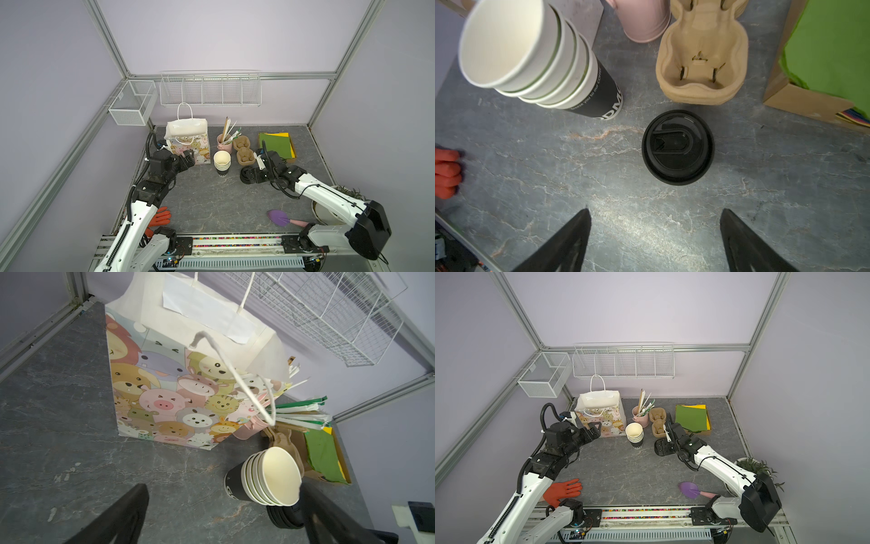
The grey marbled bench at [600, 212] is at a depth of 24 cm.
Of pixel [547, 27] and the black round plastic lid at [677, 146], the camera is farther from the black round plastic lid at [677, 146].
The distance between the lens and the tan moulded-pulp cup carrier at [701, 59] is 23 cm.
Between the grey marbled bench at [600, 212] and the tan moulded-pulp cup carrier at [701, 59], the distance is 27 cm.
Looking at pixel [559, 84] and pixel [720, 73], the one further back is pixel [720, 73].
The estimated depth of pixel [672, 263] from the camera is 21 cm.
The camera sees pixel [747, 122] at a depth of 22 cm.
